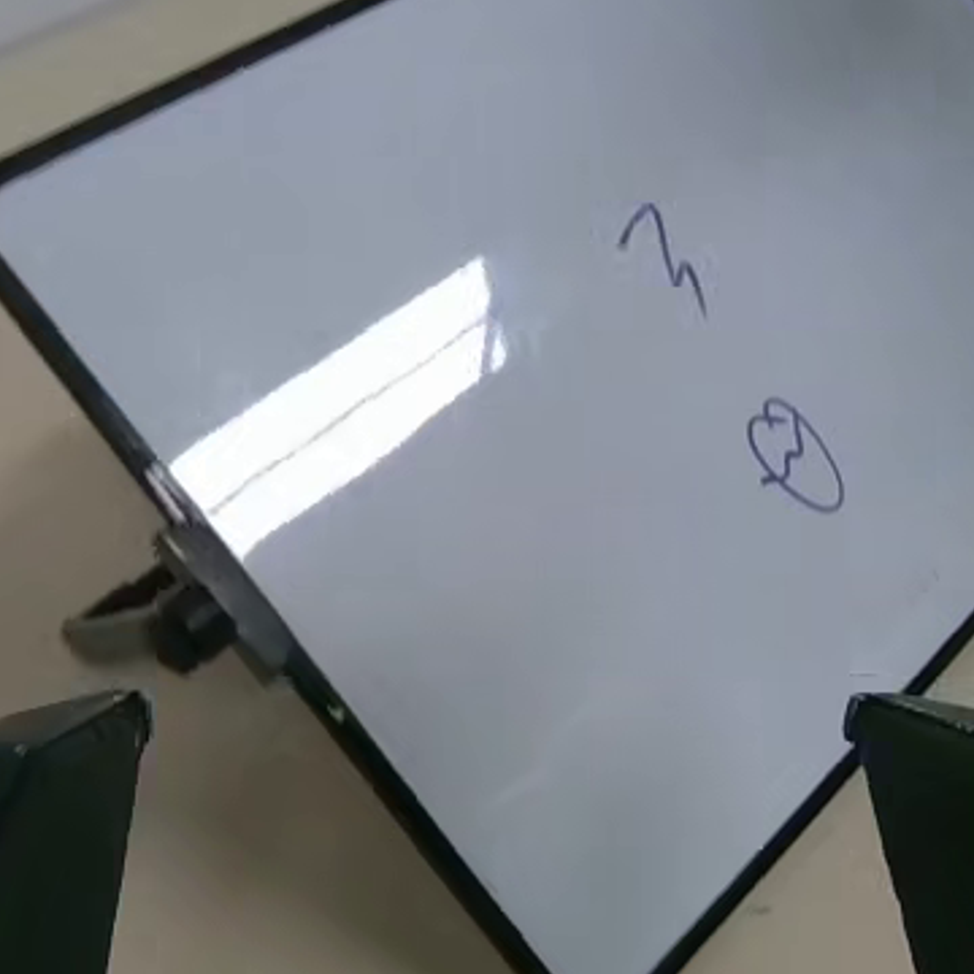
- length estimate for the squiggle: 3.1 cm
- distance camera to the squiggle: 24.3 cm
